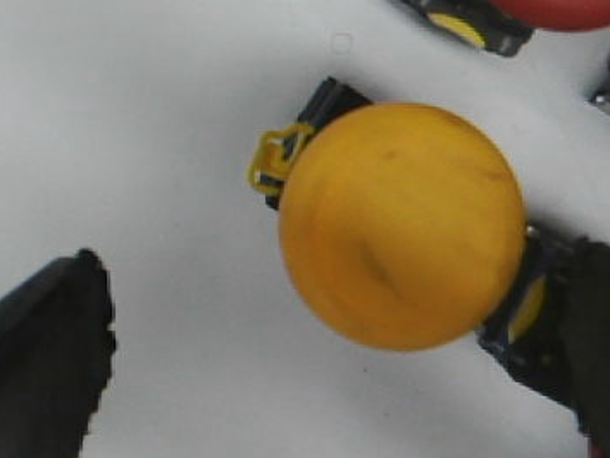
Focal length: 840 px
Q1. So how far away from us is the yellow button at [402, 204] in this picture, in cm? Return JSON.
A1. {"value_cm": 12.9}

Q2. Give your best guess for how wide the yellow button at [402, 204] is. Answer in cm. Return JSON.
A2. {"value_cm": 3.8}

